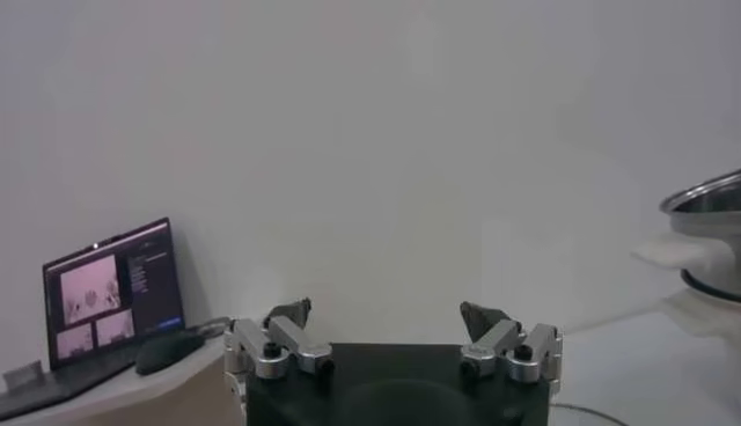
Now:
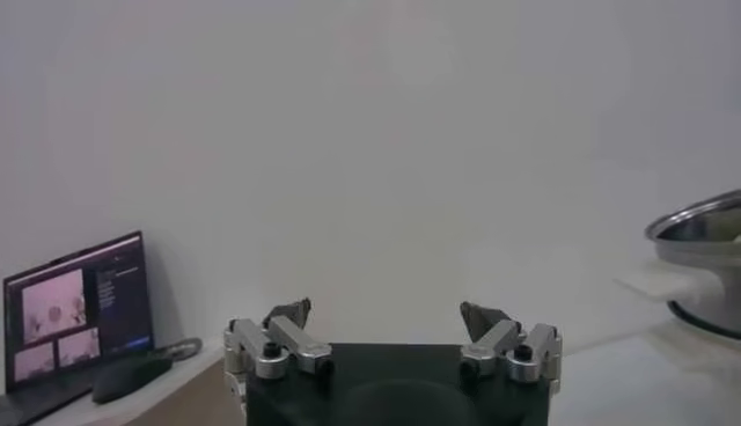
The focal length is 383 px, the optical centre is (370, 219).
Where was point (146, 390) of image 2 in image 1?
[184, 363]
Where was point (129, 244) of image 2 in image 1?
[157, 231]
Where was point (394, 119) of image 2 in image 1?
[410, 104]
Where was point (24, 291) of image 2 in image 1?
[62, 276]
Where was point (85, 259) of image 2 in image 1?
[117, 246]
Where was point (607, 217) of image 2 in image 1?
[623, 195]
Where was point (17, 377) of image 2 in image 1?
[60, 356]
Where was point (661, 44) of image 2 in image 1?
[680, 20]
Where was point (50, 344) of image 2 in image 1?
[88, 325]
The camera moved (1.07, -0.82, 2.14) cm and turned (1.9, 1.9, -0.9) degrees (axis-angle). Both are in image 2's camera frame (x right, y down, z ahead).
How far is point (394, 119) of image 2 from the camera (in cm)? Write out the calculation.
Match in image 1: (410, 104)
Lens distortion: small
With the camera's turn undone = (410, 104) rotated by (-1.9, -1.9, 0.9) degrees = (399, 119)
Disparity in x = 399 - 394 = 5 px, too small to triangulate
Estimated depth ~ 69.2 cm
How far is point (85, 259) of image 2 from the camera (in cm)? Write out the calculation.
Match in image 1: (117, 246)
Lens distortion: small
With the camera's turn undone = (117, 246) rotated by (-1.9, -1.9, 0.9) degrees = (97, 255)
Disparity in x = 97 - 85 = 12 px
Pixels from centre = 97 - 370 = -273 px
Depth = (focal length * move right - pixels from centre * move ahead) / disparity = (383 * 1.07 - (-273) * 2.14) / 12 = (409.81 - (-584.22)) / 12 = 994.03 / 12 = 82.8 cm
